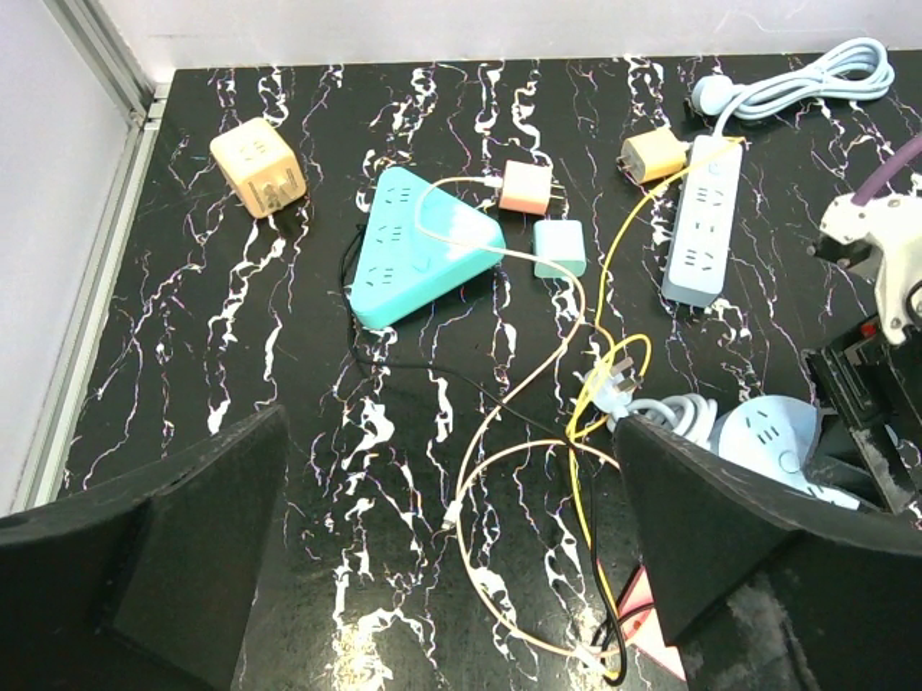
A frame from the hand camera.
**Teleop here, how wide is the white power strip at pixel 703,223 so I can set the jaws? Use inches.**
About 1.8in

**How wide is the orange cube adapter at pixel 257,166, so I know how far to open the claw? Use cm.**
About 6.3cm

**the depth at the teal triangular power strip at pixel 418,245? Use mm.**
About 456mm

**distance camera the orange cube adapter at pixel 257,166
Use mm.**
About 475mm

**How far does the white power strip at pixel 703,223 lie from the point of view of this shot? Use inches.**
About 18.9in

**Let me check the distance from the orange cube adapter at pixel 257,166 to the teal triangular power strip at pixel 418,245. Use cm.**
About 15.7cm

